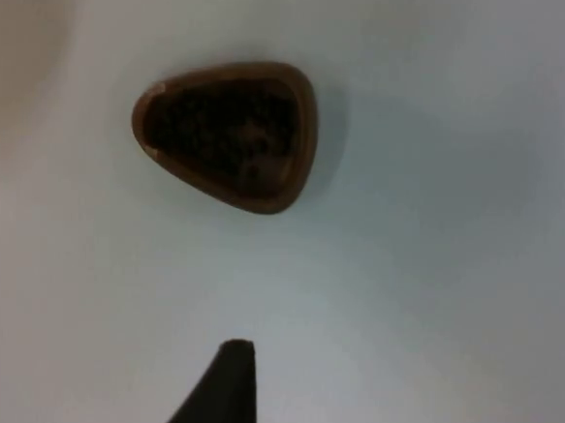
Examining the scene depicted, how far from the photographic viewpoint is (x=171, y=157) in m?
0.31

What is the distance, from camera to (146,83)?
0.32 metres

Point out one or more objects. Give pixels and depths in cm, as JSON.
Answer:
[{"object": "cup", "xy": [227, 133], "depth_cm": 31.8}]

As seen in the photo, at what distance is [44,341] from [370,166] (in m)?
0.20

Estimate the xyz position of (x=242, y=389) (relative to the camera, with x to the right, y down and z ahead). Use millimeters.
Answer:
(-6, 29, 95)

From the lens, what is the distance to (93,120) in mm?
323

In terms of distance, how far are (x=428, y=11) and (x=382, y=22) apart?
24mm

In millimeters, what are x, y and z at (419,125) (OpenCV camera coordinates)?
(72, -46, 314)

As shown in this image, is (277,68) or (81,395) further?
(81,395)

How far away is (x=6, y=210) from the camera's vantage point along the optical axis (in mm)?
328

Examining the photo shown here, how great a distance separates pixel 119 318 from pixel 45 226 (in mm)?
66

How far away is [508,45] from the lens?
310mm

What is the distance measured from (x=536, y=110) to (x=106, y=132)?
228 millimetres

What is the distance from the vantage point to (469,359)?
1.040ft

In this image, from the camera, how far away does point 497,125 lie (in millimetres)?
312

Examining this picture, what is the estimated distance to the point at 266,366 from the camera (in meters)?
0.32
